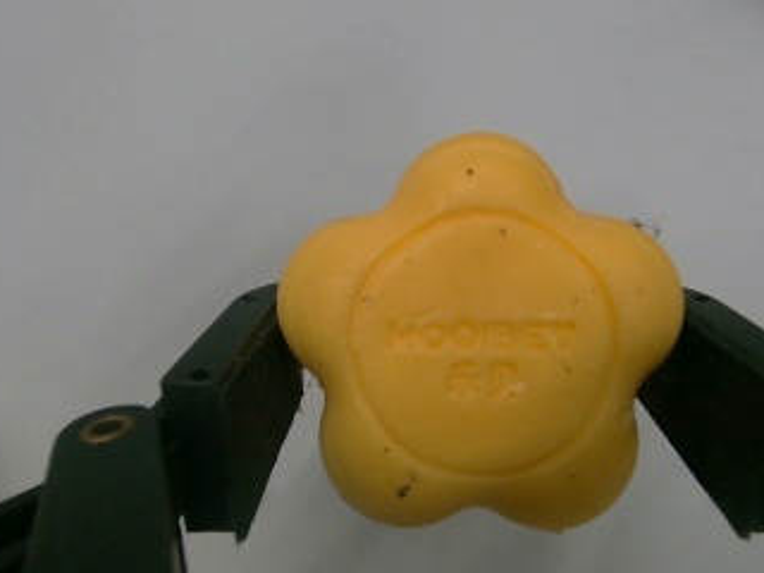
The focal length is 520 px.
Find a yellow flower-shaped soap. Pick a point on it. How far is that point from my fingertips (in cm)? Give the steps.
Where the fingertips would meet: at (457, 321), depth ≈ 11.4 cm
Yellow flower-shaped soap: at (481, 304), depth ≈ 6.9 cm
Ahead = object depth - fingertip depth = 6.9 - 11.4 = -4.5 cm
Right of the fingertips ≈ -0.1 cm
Down from the fingertips ≈ -0.5 cm
Straight-line distance = √(ahead² + right² + down²) = √((-4.5)² + (-0.1)² + (-0.5)²) = 4.5 cm
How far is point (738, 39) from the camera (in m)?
0.19
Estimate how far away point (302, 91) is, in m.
0.19
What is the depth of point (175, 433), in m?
0.07
